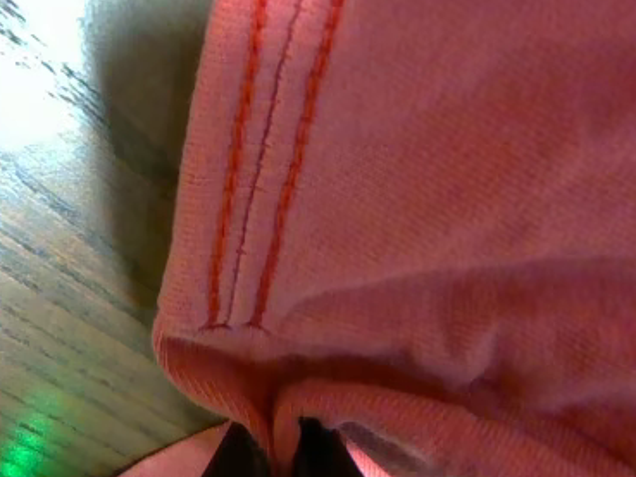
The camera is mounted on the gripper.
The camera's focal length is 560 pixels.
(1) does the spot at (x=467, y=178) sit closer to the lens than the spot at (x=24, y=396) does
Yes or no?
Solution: yes
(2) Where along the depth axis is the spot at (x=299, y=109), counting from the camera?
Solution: 65 millimeters
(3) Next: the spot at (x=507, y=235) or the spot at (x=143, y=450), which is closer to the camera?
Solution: the spot at (x=507, y=235)
